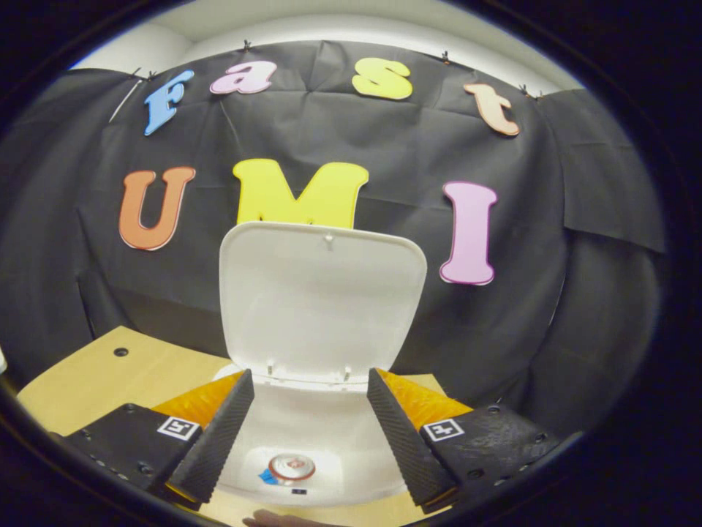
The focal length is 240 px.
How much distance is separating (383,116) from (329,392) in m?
0.708

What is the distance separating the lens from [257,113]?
49.1cm

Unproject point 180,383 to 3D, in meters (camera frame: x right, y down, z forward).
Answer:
(-0.434, 0.364, 0.413)

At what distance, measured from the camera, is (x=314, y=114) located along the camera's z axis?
0.510m

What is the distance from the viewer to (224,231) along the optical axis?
1.752ft

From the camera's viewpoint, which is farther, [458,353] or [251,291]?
[458,353]

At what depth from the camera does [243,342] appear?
220 mm

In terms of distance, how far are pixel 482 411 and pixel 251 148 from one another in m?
0.680

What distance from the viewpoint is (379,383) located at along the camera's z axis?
5.10 inches

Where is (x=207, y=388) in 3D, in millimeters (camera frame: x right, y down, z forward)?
(-79, 81, 96)

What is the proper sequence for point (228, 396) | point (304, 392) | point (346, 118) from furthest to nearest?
point (346, 118)
point (304, 392)
point (228, 396)

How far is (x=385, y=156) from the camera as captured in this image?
1.773ft

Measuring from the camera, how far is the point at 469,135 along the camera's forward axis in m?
0.531

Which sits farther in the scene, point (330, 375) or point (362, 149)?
point (362, 149)

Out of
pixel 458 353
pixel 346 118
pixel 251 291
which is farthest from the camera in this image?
pixel 458 353

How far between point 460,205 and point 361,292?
0.475 m

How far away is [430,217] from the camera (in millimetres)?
556

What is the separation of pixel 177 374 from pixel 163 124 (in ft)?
3.035

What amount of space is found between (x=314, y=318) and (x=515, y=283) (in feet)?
2.161

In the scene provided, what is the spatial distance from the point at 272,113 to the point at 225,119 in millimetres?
146

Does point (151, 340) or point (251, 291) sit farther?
point (151, 340)

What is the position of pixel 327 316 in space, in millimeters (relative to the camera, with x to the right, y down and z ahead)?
(-21, 57, 217)

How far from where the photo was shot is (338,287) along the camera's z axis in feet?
0.683
